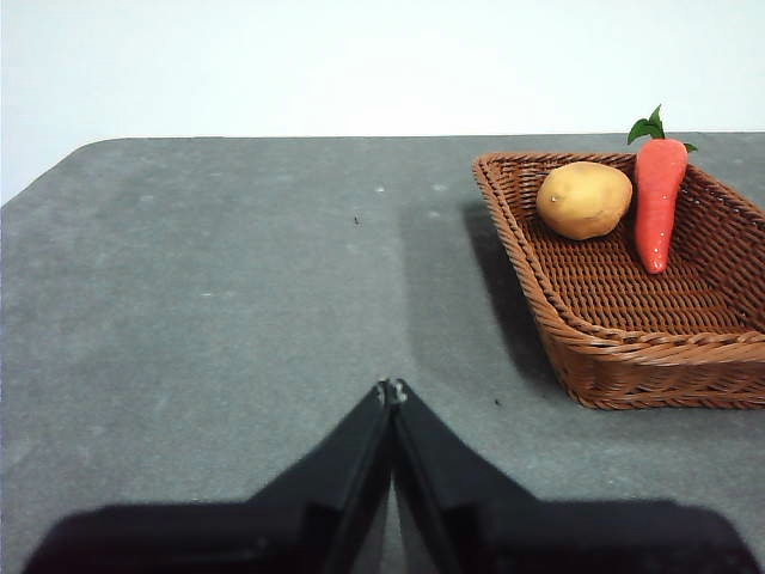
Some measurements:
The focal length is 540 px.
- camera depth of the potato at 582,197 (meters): 0.41
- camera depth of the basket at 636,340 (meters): 0.25
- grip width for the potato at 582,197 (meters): 0.07
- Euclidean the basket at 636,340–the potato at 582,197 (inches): 7
